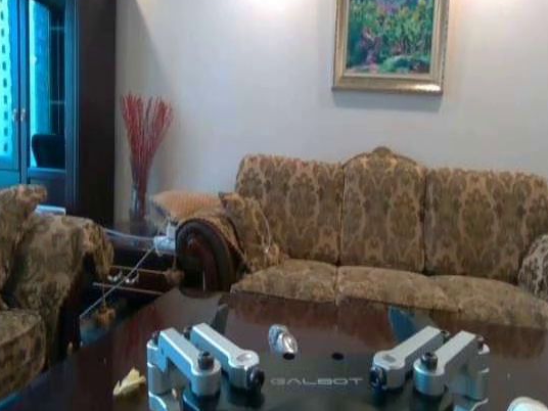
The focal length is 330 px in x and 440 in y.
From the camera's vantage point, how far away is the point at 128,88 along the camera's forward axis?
2.764 meters

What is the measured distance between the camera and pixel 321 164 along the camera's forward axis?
87.95 inches

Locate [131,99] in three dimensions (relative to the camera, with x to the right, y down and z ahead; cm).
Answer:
(-107.3, -60.1, 254.7)

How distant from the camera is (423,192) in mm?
2066

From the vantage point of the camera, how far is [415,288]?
1.551 metres

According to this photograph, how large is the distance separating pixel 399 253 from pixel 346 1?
1.389 m

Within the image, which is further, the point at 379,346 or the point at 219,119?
the point at 219,119

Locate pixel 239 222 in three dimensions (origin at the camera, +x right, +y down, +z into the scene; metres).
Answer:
(-0.184, 0.068, 1.833)

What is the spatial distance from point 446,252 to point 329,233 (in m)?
0.706

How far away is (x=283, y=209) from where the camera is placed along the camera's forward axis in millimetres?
2188

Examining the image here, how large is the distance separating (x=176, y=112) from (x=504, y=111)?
2.412 metres

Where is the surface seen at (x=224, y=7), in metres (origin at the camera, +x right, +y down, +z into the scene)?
(-0.378, -1.147, 2.570)

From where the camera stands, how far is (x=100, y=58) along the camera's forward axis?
2.597m

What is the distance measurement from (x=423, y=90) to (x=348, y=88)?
0.526 m

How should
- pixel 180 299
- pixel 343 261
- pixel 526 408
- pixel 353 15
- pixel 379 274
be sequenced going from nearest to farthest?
pixel 526 408, pixel 180 299, pixel 379 274, pixel 343 261, pixel 353 15

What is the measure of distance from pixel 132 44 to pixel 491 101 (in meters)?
2.740

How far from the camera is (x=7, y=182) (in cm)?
249.4

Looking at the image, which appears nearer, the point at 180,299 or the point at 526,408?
the point at 526,408

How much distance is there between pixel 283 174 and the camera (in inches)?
87.94

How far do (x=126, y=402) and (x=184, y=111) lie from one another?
2271mm

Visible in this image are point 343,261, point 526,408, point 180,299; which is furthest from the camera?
point 343,261

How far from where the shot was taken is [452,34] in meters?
2.239

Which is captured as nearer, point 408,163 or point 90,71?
point 408,163
